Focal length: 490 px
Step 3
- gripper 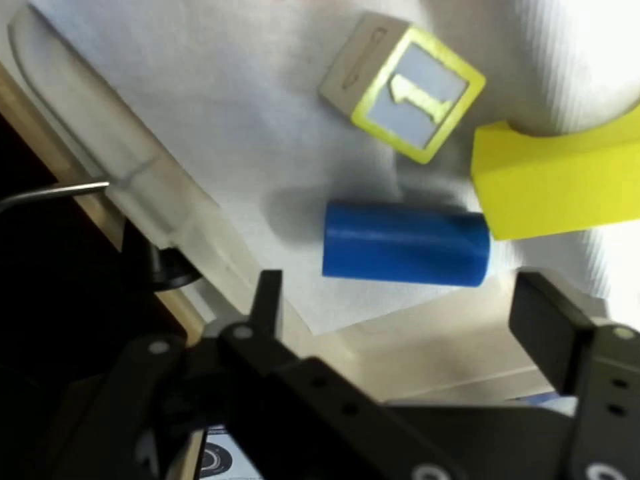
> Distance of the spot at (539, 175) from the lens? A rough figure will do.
0.15 m
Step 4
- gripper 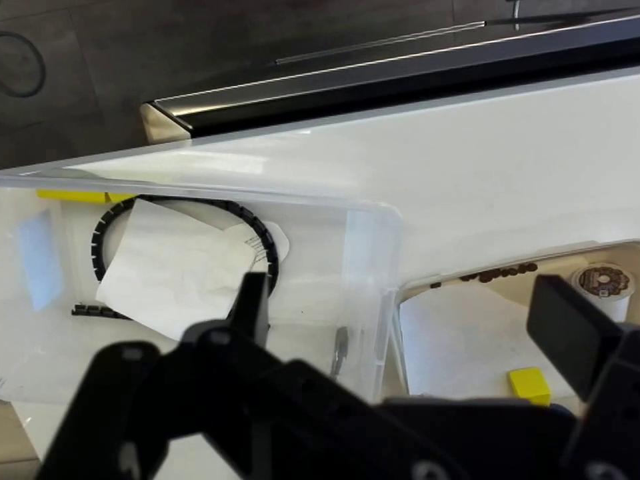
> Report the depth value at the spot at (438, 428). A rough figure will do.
0.09 m
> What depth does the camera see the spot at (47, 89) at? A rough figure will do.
1.24 m
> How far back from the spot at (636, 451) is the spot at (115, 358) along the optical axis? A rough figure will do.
0.03 m
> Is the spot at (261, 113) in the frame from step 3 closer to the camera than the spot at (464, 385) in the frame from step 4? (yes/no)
Yes
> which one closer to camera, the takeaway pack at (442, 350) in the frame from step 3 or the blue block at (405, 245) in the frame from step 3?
The blue block
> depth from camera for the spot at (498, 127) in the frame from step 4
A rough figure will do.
0.43 m
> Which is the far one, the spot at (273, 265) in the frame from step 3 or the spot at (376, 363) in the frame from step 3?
The spot at (376, 363) in the frame from step 3
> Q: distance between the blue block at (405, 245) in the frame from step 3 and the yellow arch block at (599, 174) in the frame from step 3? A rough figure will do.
0.07 m
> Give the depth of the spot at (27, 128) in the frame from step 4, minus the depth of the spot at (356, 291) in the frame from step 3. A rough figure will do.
1.05 m
